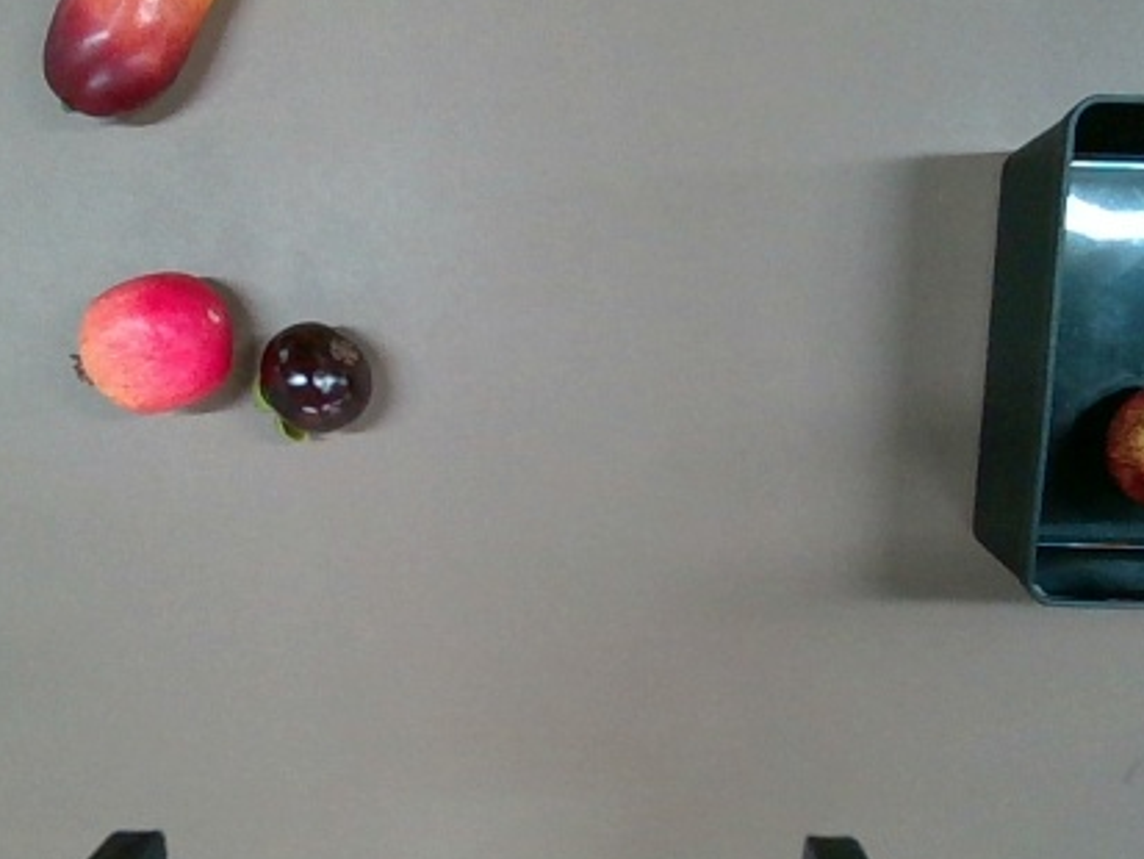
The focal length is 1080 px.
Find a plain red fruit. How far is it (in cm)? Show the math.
Position in the image: (159, 336)
Opposite edges: (81, 342), (234, 342)
Size in the image = 234 - 81 = 153 px
Real size ≈ 7.7 cm
Depth = focal length * real size / size in the image = 1080 * 7.7 / 153 = 54.4 cm
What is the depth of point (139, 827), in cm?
66.8
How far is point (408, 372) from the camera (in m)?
0.617
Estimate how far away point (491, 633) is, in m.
0.640
